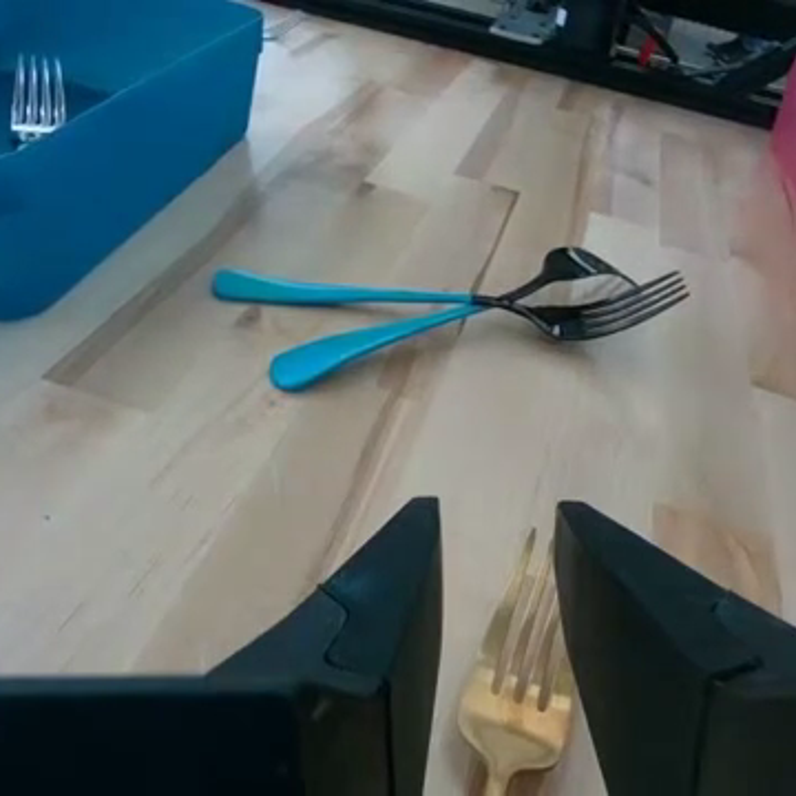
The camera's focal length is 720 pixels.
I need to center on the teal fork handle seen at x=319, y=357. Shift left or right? left
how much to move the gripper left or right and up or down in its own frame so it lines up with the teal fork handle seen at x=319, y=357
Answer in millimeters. 55 millimetres left, 21 millimetres down
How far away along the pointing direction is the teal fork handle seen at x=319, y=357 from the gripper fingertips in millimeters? 168 millimetres
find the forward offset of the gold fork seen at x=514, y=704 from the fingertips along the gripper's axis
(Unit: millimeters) 49 millimetres
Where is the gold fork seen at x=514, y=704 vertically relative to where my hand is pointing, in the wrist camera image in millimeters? 79 millimetres down
